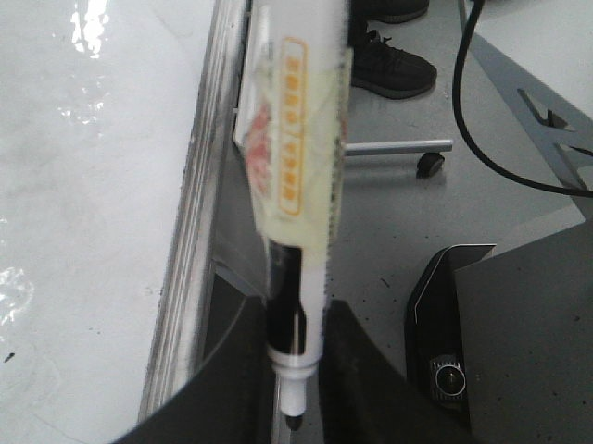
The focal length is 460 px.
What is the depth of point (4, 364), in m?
0.186
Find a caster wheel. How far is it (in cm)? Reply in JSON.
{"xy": [426, 166], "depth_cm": 110.6}
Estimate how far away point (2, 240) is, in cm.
19.6
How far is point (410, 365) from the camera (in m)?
0.923
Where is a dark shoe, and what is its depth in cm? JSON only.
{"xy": [389, 60], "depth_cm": 120.8}
